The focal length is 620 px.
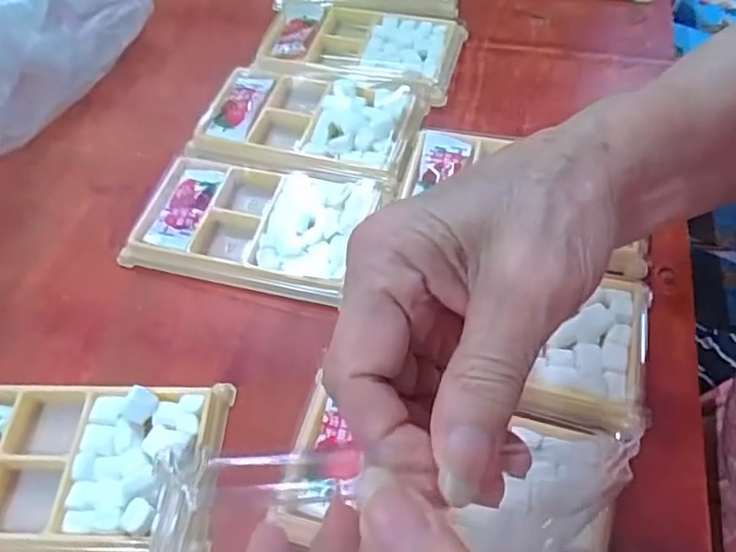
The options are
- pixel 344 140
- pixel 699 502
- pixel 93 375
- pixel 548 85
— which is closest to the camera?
pixel 699 502

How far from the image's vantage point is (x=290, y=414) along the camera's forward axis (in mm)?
291

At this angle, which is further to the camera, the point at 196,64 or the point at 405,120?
the point at 196,64

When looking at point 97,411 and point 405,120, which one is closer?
point 97,411

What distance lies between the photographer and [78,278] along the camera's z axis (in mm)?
344

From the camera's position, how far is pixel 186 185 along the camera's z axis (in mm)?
364

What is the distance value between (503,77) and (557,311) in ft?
0.967

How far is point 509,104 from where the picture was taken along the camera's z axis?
16.00 inches

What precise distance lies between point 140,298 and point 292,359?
3.69 inches

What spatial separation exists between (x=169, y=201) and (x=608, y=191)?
257 millimetres

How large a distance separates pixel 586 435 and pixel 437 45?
0.906 ft

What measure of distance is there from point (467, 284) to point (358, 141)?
0.220 m

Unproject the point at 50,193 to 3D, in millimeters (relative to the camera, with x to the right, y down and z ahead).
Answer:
(-194, -50, 382)

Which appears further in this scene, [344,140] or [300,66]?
[300,66]

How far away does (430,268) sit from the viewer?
0.555 ft

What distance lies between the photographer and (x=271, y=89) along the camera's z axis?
41.0 cm

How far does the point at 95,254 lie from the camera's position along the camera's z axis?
35.4cm

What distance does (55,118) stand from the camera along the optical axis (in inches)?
16.31

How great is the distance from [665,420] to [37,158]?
1.280 feet

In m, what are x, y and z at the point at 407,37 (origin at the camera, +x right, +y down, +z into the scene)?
(0.027, -0.163, 0.428)

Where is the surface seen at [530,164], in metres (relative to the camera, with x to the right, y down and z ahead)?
(0.046, -0.032, 0.177)

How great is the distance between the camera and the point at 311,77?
415 mm

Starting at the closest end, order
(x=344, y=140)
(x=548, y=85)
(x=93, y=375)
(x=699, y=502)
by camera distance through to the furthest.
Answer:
(x=699, y=502) < (x=93, y=375) < (x=344, y=140) < (x=548, y=85)
